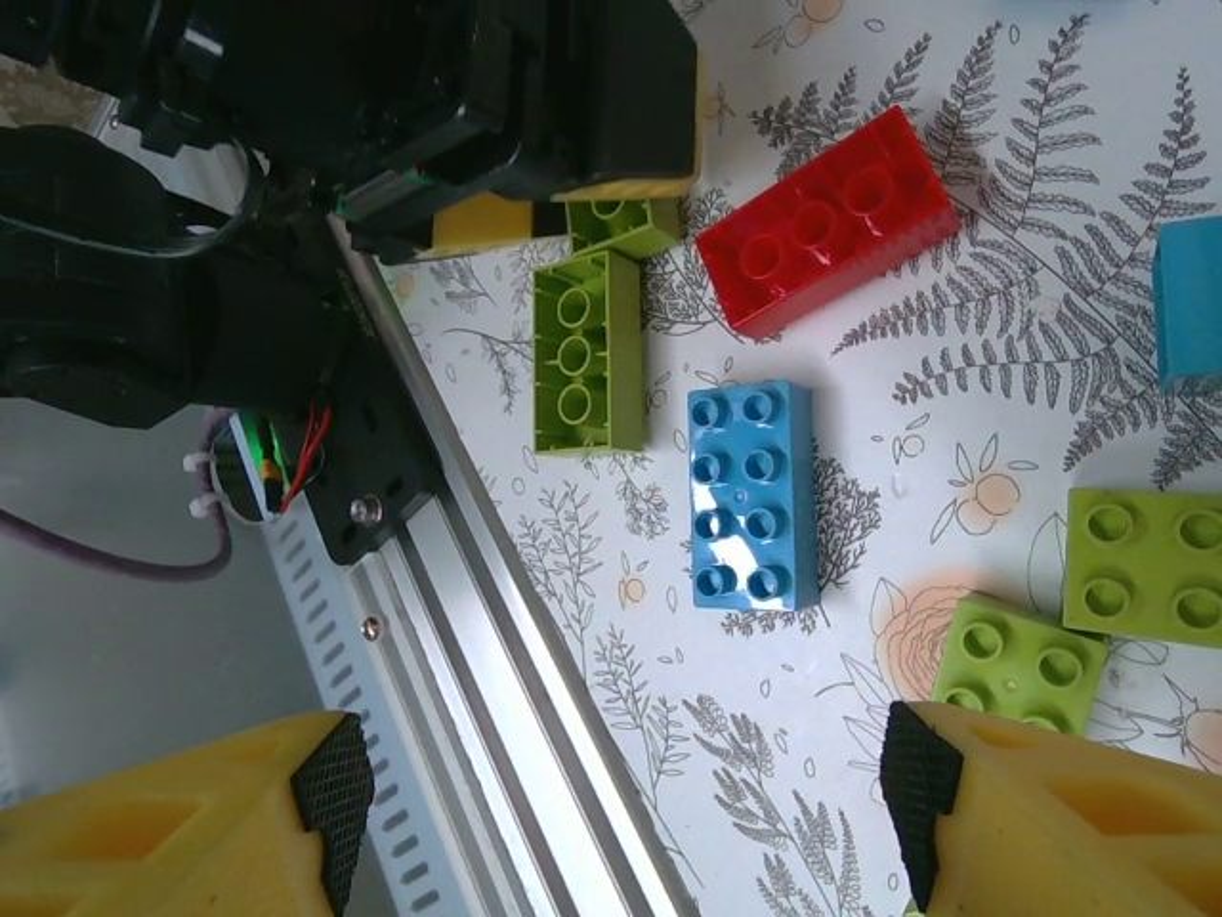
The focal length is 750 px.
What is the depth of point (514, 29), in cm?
15.0
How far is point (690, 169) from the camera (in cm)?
19.3
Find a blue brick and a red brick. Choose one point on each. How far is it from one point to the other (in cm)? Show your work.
Blue brick: pixel (751, 493), depth ≈ 20.9 cm
Red brick: pixel (827, 220), depth ≈ 20.1 cm
Difference across the image ≈ 7.7 cm
Depth difference = 20.9 − 20.1 = 0.8 cm
Straight-line distance = √(difference across the image² + depth difference²) = √(7.7² + 0.8²) = 7.7 cm
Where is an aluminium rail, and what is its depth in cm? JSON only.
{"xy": [516, 688], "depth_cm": 27.7}
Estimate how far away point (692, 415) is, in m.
0.215
